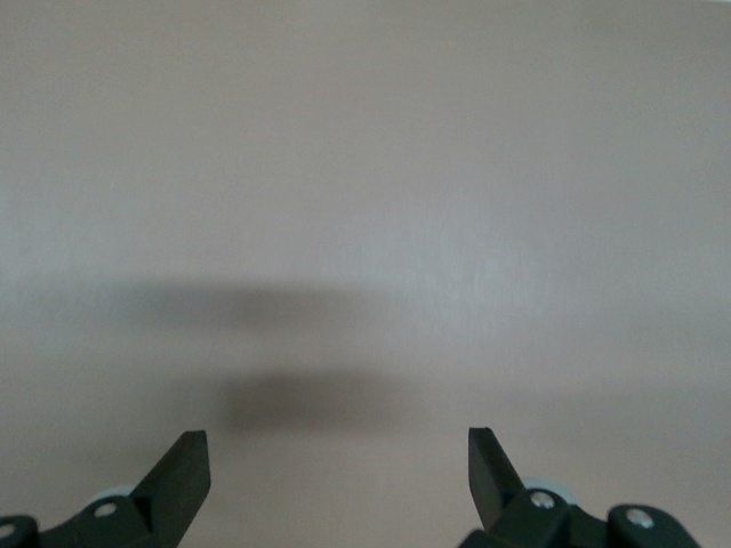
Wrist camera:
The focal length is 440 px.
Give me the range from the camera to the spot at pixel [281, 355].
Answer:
It's 11.9 inches away.
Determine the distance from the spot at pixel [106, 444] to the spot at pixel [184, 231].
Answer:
It comes to 6.1 inches.
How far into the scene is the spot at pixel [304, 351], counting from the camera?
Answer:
Somewhere near 11.9 inches.
